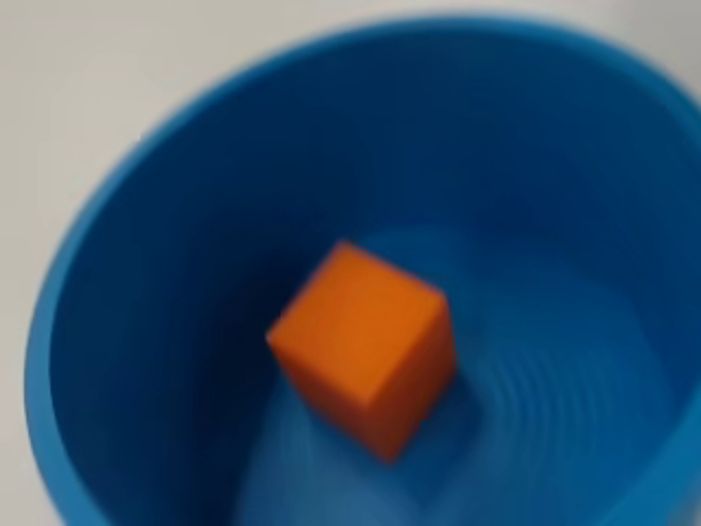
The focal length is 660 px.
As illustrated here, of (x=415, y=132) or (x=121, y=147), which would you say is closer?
(x=415, y=132)

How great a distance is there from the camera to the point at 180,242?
21.1 cm

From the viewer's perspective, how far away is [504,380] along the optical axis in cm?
21.3

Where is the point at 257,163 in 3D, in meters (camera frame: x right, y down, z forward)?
(-0.032, -0.033, 0.219)

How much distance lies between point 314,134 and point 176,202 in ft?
0.165

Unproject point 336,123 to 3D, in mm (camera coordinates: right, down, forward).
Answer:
(-6, -46, 221)

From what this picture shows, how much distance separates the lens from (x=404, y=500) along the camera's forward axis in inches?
7.81

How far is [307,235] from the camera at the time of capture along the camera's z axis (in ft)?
0.785

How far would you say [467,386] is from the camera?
0.214m

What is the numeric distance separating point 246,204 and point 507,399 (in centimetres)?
10.6

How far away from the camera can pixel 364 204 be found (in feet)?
0.787

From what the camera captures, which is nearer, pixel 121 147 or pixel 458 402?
pixel 458 402

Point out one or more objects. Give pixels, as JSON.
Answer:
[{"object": "small orange cube", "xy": [366, 347]}]

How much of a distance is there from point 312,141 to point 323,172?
12 mm

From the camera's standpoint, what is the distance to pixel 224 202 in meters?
0.218

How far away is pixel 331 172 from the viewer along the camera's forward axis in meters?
0.230

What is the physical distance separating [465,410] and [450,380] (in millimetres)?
11
